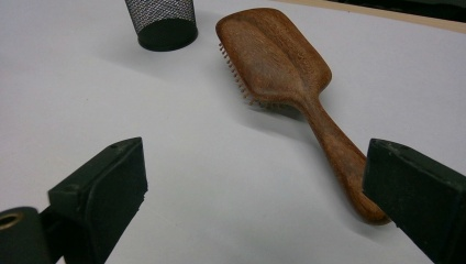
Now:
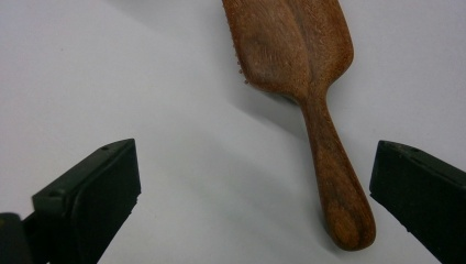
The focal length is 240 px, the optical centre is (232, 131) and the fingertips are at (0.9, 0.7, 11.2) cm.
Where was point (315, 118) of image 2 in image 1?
[314, 113]
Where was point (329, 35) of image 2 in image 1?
[309, 59]
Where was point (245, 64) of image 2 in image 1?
[249, 83]
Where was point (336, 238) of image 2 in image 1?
[364, 209]
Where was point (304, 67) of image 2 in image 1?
[297, 78]
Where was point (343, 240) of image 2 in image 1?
[370, 210]
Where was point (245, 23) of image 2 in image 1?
[245, 57]
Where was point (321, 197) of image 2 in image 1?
[337, 176]
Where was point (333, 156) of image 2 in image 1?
[338, 139]
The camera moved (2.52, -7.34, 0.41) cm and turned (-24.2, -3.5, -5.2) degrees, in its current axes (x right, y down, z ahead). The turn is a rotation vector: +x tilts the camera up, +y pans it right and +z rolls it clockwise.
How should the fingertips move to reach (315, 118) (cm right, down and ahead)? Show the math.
Same point in image 1: (314, 113)
Lens distortion: small
Without the rotation = (314, 113) rotated by (24.2, 3.5, 5.2) degrees = (349, 9)
Shift in y = 9 − 118 = -109 px
Pixels from centre = 9 − 131 = -122 px
Depth = (focal length × move down − pixels from centre × move ahead) ÷ shift = (240 × (-7.34) − (-122) × 0.41) ÷ (-109) = (-1761.6 − (-50.02)) ÷ (-109) = -1711.58 ÷ (-109) = 15.7 cm
Right of the camera = (x − centre x) × depth ÷ focal length = (315 − 232) × 15.7 ÷ 240 = 5.4 cm
Down from the camera = (y − centre y) × depth ÷ focal length = (118 − 131) × 15.7 ÷ 240 = -0.9 cm
Offset = (right, down, depth) − fingertips = (5.4, -0.9, 15.7) − (0.9, 0.7, 11.2) = (4.5, -1.6, 4.5) cm
Between the fingers? no
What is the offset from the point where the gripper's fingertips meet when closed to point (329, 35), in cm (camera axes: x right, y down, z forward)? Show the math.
Same point in image 1: (309, 59)
Lens distortion: small
Without the rotation = (309, 59) rotated by (24.2, 3.5, 5.2) degrees = (362, -70)
Shift in y = -70 − 35 = -105 px
Pixels from centre = -70 − 131 = -201 px
Depth = (focal length × move down − pixels from centre × move ahead) ÷ shift = (240 × (-7.34) − (-201) × 0.41) ÷ (-105) = (-1761.6 − (-82.41)) ÷ (-105) = -1679.19 ÷ (-105) = 16.0 cm
Right of the camera = (x − centre x) × depth ÷ focal length = (329 − 232) × 16.0 ÷ 240 = 6.5 cm
Down from the camera = (y − centre y) × depth ÷ focal length = (35 − 131) × 16.0 ÷ 240 = -6.4 cm
Offset = (right, down, depth) − fingertips = (6.5, -6.4, 16.0) − (0.9, 0.7, 11.2) = (5.6, -7.1, 4.8) cm
Between the fingers? no
